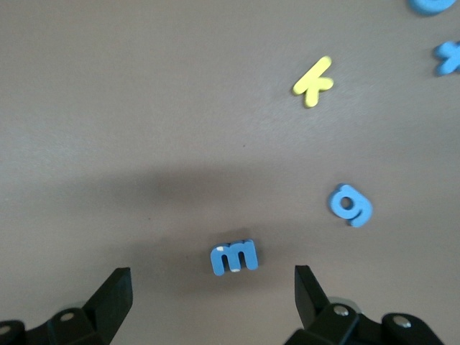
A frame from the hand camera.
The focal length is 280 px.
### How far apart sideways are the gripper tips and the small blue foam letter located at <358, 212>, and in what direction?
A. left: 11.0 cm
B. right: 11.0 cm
B

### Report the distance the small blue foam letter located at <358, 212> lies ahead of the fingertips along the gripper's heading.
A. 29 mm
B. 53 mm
B

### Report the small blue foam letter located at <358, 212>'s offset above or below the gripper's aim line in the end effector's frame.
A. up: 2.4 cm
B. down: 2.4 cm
A

